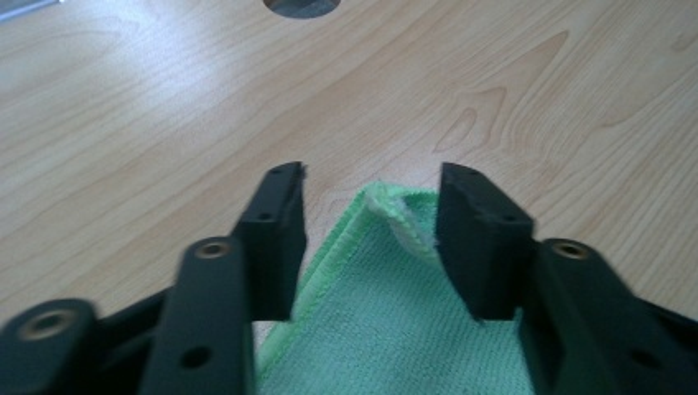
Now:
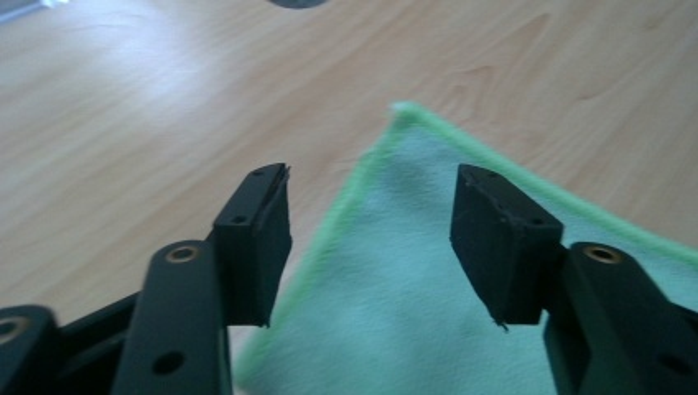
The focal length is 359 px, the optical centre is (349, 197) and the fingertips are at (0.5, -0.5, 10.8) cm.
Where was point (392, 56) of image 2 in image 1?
[398, 74]
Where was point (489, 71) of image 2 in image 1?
[503, 93]
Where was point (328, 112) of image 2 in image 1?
[326, 134]
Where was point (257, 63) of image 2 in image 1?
[255, 76]
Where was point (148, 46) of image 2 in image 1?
[150, 51]
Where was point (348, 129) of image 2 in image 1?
[347, 153]
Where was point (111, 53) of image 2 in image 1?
[117, 51]
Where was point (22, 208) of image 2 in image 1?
out of view
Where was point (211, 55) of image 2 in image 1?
[209, 65]
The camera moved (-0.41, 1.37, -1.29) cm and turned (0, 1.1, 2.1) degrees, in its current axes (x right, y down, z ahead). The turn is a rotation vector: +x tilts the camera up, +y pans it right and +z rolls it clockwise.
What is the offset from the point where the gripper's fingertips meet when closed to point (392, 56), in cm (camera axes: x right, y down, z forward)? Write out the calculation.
Same point in image 1: (398, 74)
Lens distortion: small
With the camera's turn undone = (398, 74) rotated by (0, -1.1, -2.1) degrees = (386, 73)
Shift in y = 73 - 56 = 17 px
Pixels from centre = 73 - 197 = -124 px
Depth = (focal length * move down - pixels from centre * move ahead) / shift = (359 * 1.37 - (-124) * (-1.29)) / 17 = (491.83 - 159.96) / 17 = 331.87 / 17 = 19.5 cm
Right of the camera = (x - centre x) * depth / focal length = (392 - 349) * 19.5 / 359 = 2.3 cm
Down from the camera = (y - centre y) * depth / focal length = (56 - 197) * 19.5 / 359 = -7.7 cm
From the fingertips = (right, down, depth) - fingertips = (2.3, -7.7, 19.5) - (0.5, -0.5, 10.8) = (1.8, -7.2, 8.7) cm
Would closing now pinch that exact spot? no
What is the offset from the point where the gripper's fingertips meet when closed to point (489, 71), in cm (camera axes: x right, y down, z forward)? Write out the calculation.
Same point in image 1: (503, 93)
Lens distortion: small
With the camera's turn undone = (503, 93) rotated by (0, -1.1, -2.1) degrees = (491, 88)
Shift in y = 88 - 71 = 17 px
Pixels from centre = 88 - 197 = -109 px
Depth = (focal length * move down - pixels from centre * move ahead) / shift = (359 * 1.37 - (-109) * (-1.29)) / 17 = (491.83 - 140.61) / 17 = 351.22 / 17 = 20.7 cm
Right of the camera = (x - centre x) * depth / focal length = (489 - 349) * 20.7 / 359 = 8.1 cm
Down from the camera = (y - centre y) * depth / focal length = (71 - 197) * 20.7 / 359 = -7.3 cm
From the fingertips = (right, down, depth) - fingertips = (8.1, -7.3, 20.7) - (0.5, -0.5, 10.8) = (7.6, -6.8, 9.9) cm
Would closing now pinch that exact spot? no
